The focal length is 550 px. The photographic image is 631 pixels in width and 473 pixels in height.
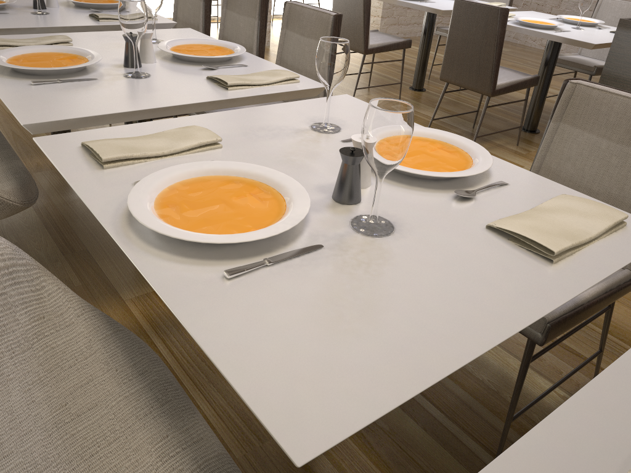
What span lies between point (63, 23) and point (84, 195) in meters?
1.69

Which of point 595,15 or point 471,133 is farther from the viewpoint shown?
point 595,15

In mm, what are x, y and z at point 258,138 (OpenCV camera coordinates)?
(-140, -185, 1342)

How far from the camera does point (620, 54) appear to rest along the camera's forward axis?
2.42 m

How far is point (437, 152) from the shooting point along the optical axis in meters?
1.31

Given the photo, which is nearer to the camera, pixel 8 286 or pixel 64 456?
pixel 64 456

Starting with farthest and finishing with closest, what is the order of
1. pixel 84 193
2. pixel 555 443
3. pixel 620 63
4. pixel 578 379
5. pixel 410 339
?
pixel 620 63 > pixel 578 379 > pixel 84 193 > pixel 410 339 > pixel 555 443

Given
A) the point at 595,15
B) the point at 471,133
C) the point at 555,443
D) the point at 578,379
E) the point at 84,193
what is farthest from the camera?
the point at 595,15

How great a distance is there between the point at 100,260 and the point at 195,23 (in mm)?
1686

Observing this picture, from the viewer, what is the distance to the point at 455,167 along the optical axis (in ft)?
4.05

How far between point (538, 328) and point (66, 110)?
1.28 m

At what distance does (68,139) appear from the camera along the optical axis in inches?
48.5

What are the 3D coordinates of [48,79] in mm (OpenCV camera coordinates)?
(-793, -399, 1620)

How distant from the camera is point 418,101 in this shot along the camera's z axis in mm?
4505

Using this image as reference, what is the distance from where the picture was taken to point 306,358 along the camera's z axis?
68cm

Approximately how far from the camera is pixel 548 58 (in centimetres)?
380

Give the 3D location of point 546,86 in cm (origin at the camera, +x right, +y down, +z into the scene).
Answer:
(165, -91, 389)

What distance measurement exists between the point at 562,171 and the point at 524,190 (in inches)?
19.9

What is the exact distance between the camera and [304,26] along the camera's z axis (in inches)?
96.2

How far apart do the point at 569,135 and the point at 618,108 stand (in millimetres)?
152

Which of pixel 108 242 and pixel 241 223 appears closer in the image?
pixel 241 223

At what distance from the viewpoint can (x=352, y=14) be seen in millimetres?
4010

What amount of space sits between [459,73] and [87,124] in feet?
8.49
